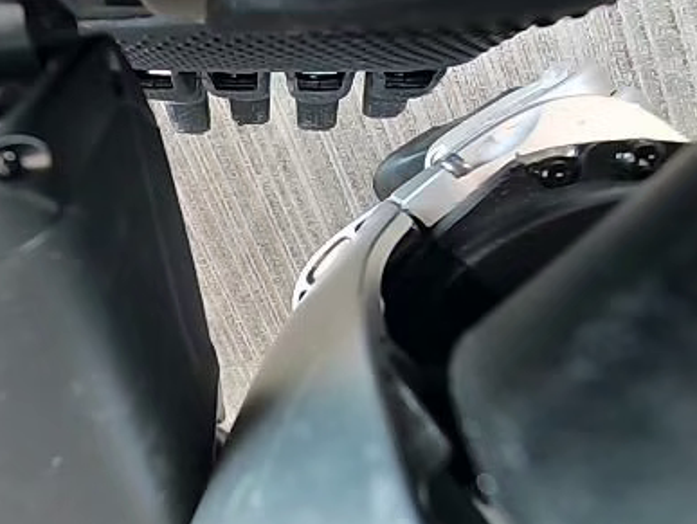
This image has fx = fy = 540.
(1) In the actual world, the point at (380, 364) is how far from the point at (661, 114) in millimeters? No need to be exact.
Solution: Approximately 672 millimetres.
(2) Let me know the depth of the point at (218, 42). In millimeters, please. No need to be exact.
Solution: Somewhere near 71 millimetres.
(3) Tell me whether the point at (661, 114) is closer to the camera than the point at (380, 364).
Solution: no
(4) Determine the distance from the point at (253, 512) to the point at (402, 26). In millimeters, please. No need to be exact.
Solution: Straight line: 55 millimetres.
